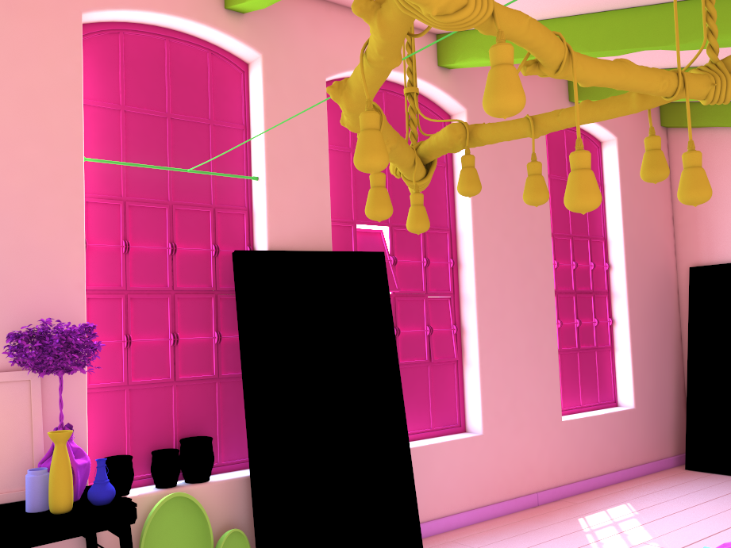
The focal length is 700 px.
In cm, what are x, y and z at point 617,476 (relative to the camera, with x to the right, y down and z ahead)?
(253, 203, 709)

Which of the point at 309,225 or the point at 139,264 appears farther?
the point at 309,225

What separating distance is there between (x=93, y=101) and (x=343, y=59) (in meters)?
1.92

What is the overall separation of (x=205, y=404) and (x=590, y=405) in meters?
4.30

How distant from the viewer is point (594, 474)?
689 centimetres

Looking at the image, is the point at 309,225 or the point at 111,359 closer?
the point at 111,359

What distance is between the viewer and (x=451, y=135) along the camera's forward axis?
298 cm

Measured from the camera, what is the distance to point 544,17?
201 inches

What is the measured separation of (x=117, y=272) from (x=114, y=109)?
105cm

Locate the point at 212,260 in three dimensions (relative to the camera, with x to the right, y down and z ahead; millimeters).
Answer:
(-1048, -92, 4796)

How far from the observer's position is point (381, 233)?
231 inches

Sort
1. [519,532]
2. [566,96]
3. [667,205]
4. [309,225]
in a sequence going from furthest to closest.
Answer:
[667,205]
[566,96]
[519,532]
[309,225]

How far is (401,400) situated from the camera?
4.94 metres

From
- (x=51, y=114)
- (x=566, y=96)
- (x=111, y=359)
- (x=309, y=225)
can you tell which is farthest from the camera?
(x=566, y=96)

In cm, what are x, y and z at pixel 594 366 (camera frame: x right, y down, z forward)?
(239, 97, 741)

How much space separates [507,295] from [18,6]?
14.3ft

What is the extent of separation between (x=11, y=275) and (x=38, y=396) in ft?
2.22

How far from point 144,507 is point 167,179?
2.09m

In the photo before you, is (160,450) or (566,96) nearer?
(160,450)

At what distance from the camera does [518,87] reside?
5.43 feet

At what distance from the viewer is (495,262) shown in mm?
6269

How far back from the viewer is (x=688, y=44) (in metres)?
4.32

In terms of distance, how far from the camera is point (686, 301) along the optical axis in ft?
26.5
